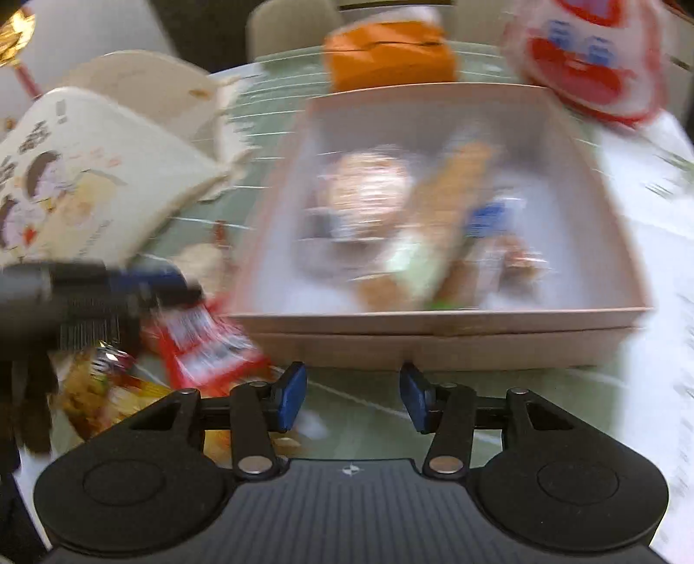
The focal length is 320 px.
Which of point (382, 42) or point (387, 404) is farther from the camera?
point (382, 42)

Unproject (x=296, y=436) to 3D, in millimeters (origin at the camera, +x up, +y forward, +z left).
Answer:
(-81, 170, 31)

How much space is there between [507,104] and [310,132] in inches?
6.36

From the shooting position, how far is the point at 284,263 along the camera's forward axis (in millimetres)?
204

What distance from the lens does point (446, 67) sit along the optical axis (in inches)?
11.99

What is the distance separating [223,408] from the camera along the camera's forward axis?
0.270 feet

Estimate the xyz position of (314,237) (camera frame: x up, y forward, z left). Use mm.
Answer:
(39, 223, 26)

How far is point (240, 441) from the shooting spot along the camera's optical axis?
0.209 feet

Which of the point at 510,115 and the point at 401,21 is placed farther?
the point at 401,21

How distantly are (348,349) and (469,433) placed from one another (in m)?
0.08

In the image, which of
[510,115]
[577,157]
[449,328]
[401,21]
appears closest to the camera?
[449,328]

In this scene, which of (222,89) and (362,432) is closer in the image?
(362,432)

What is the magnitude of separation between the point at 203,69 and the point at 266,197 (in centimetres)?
191.8

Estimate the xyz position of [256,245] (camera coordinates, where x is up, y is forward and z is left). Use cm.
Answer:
(2.7, 17.8, 5.4)

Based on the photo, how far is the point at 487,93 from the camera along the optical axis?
0.663ft

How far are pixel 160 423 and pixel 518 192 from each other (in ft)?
0.86

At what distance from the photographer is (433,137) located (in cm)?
24.3

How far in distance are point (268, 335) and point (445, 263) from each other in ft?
0.33

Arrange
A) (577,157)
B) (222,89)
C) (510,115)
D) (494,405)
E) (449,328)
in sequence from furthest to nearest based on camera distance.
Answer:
(222,89) → (510,115) → (577,157) → (449,328) → (494,405)

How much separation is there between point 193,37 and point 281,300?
1926 millimetres

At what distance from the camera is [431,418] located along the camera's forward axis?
0.289ft

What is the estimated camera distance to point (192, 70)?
1.457ft

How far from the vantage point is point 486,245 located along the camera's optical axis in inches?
6.90
